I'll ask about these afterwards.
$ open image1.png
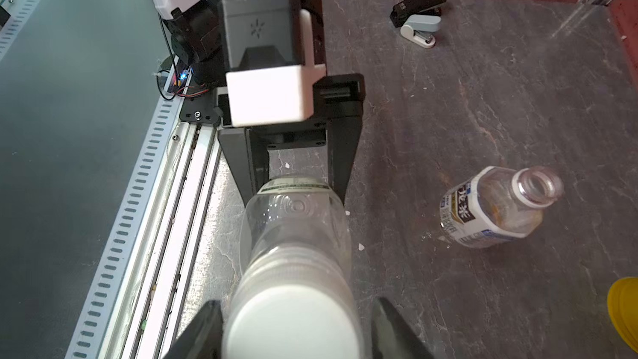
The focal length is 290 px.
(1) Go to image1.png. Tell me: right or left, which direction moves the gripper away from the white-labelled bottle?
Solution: left
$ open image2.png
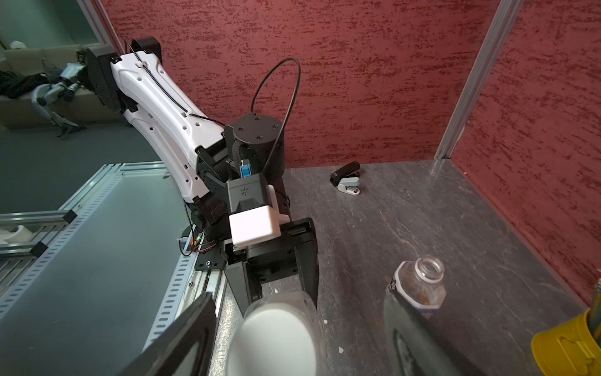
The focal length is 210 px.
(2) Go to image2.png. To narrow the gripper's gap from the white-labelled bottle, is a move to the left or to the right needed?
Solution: right
